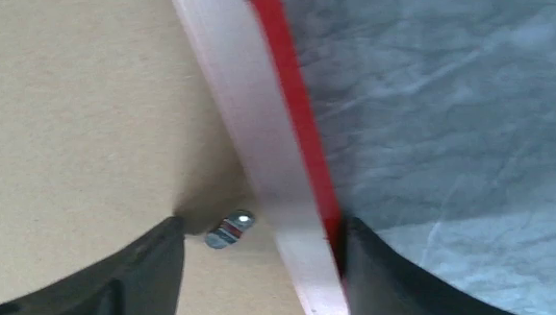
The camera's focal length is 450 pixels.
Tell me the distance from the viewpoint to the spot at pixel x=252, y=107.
11.7 cm.
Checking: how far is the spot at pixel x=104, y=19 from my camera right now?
11.4 cm.
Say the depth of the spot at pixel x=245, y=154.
12.8 cm.
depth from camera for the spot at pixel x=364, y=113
12.2 cm.
